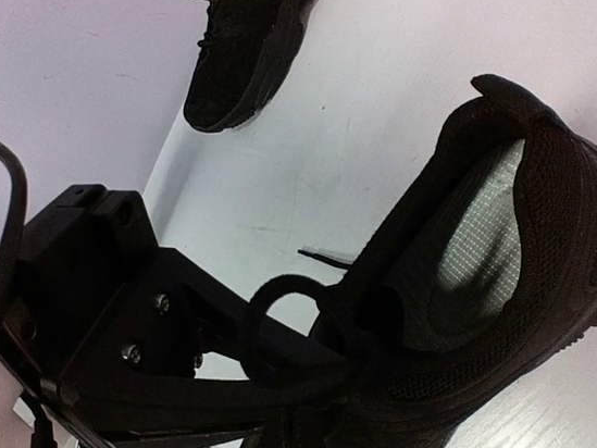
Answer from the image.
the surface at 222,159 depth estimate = 17 in
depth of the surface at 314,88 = 13 in
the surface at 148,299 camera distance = 4 in
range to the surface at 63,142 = 21 in
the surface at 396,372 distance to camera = 4 in
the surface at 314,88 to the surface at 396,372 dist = 11 in
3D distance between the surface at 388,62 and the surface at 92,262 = 10 in
